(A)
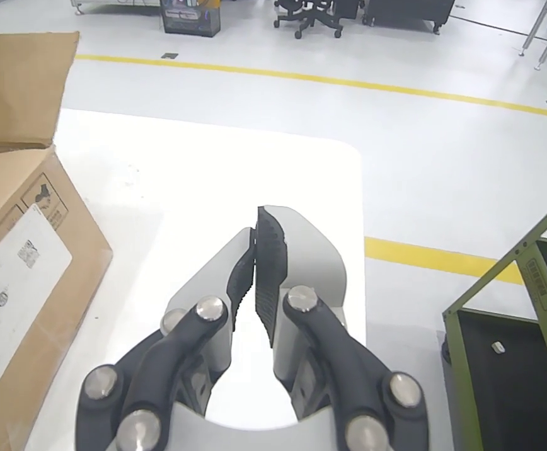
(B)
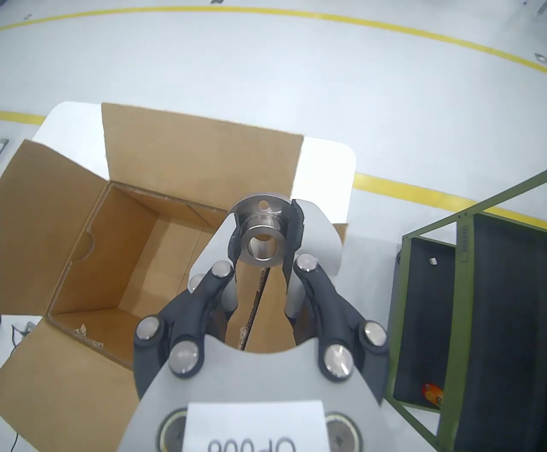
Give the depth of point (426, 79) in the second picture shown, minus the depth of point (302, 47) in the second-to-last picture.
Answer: -4.2 ft
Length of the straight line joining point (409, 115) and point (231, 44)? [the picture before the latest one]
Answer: approx. 5.3 ft
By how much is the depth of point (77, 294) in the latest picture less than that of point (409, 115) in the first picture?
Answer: 5.3 ft
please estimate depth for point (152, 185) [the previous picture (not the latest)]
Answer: approx. 1.5 ft
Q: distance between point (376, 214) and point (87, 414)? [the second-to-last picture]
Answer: approx. 4.5 ft
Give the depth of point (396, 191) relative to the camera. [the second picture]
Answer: approx. 3.6 ft
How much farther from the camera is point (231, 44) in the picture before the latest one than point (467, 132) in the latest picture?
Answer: 4.5 ft
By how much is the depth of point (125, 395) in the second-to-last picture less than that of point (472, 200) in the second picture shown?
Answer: 3.2 ft
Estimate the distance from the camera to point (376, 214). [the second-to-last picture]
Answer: approx. 4.4 ft
